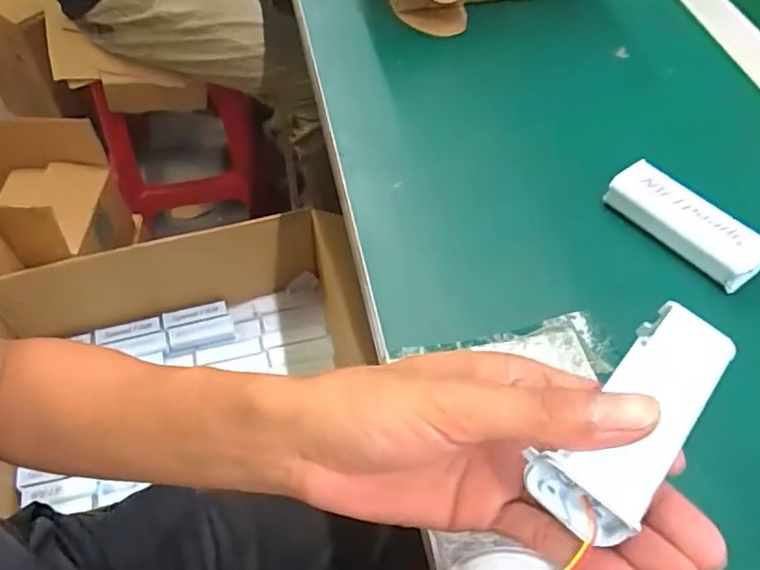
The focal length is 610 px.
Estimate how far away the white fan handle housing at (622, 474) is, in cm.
22.9
